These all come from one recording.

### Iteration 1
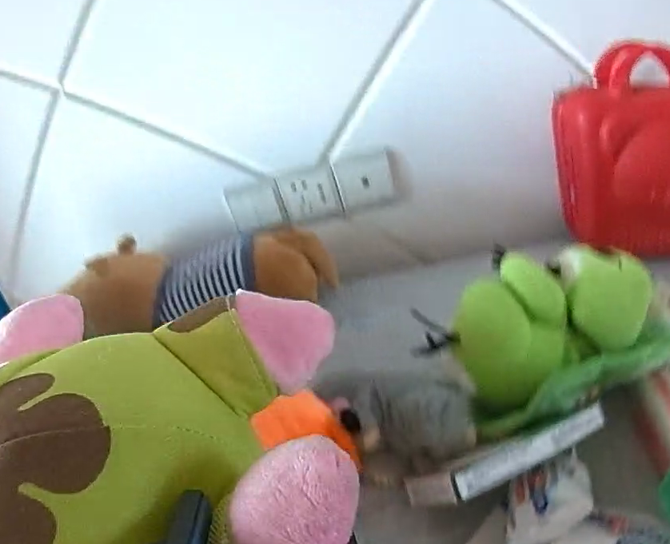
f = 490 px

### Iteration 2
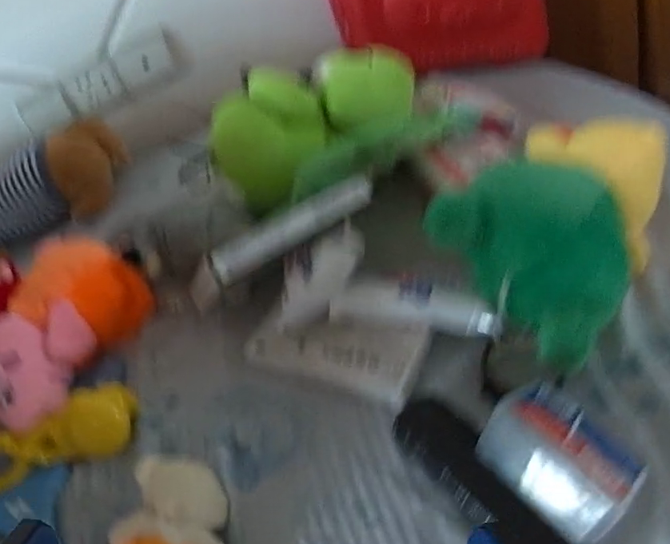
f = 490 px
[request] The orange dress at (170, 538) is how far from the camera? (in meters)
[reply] 0.229 m
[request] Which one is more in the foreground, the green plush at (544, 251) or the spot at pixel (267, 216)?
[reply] The green plush at (544, 251)
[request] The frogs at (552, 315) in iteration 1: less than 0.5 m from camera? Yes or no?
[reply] Yes
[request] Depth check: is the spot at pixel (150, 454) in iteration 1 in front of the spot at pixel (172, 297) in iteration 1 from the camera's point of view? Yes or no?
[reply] Yes
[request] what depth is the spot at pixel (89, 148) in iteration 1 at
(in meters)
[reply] 0.692 m
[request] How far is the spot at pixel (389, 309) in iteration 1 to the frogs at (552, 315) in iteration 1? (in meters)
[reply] 0.288 m
